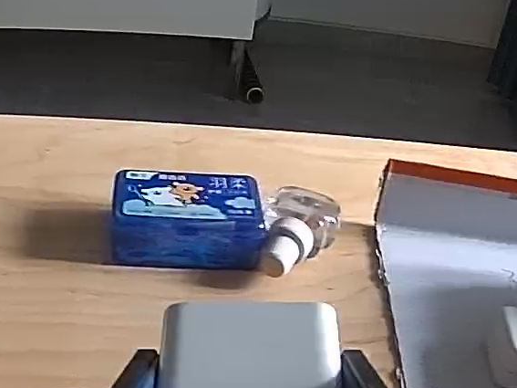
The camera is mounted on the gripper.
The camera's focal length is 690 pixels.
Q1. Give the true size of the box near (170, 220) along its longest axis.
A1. 0.086 metres

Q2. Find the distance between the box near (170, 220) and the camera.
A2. 0.382 metres

